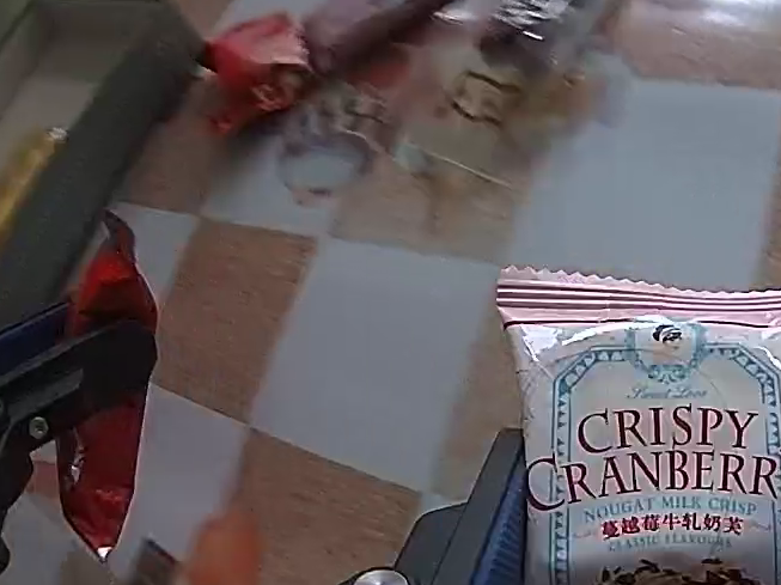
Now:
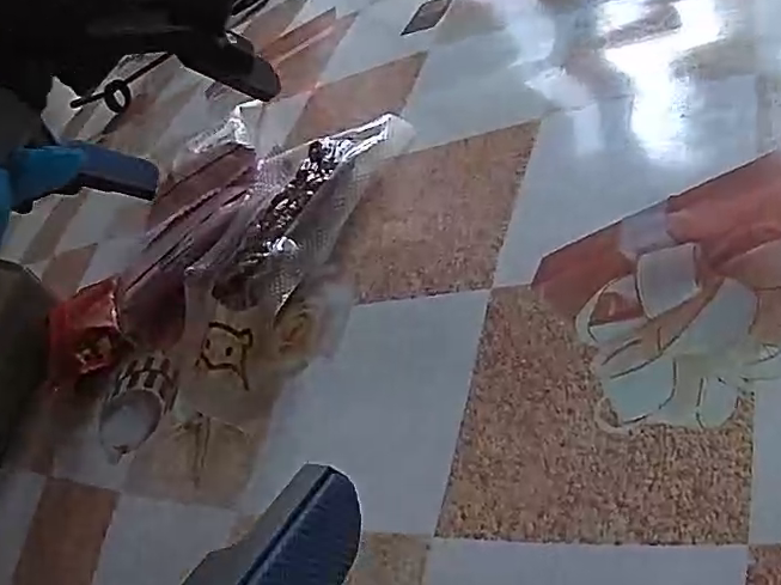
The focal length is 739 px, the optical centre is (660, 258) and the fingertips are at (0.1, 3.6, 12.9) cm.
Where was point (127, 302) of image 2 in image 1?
[330, 40]
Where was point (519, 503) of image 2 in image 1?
out of view
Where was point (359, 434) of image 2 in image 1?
[652, 201]
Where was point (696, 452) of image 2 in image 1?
out of view
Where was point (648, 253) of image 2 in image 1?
out of view
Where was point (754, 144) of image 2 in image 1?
out of view
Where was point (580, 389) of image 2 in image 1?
out of view
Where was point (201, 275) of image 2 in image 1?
[459, 24]
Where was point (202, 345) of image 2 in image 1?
[453, 93]
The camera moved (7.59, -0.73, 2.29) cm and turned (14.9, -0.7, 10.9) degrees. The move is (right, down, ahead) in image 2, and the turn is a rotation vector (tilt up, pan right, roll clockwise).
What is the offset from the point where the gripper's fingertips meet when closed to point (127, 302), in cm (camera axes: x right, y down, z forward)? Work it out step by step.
In image 1: (330, 40)
Lens distortion: too large to triangulate
Estimated depth ≈ 21.8 cm
Right of the camera ≈ -19.4 cm
Down from the camera ≈ 1.6 cm
Offset = (right, down, depth) - fingertips = (-19.4, 1.6, 21.8) - (0.1, 3.6, 12.9) = (-19.5, -2.0, 8.9) cm
Would the fingertips close on that exact spot? no
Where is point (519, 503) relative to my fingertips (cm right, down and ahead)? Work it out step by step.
In image 1: out of view, so can't triangulate
Estimated depth ≈ 14.1 cm
Right of the camera ≈ -2.8 cm
Down from the camera ≈ 4.9 cm
Offset = (right, down, depth) - fingertips = (-2.8, 4.9, 14.1) - (0.1, 3.6, 12.9) = (-2.9, 1.3, 1.2) cm
Would the fingertips close on that exact spot? maybe
